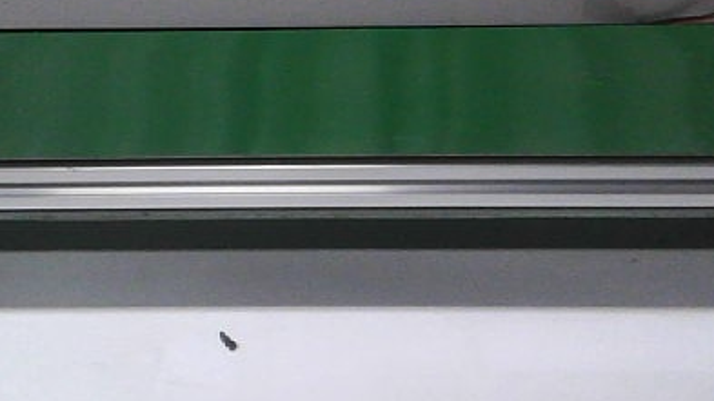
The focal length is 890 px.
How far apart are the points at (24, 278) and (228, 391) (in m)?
0.125
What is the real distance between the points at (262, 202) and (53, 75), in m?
0.141
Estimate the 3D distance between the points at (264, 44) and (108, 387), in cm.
20.1
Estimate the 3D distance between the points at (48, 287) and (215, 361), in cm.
9.5
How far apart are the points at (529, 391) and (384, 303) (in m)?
0.075
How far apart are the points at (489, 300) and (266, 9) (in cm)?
36.8
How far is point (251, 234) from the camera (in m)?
0.433
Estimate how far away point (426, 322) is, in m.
0.372
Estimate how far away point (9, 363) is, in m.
0.353
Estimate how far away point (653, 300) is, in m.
0.382
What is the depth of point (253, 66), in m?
0.450
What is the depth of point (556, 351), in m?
0.355
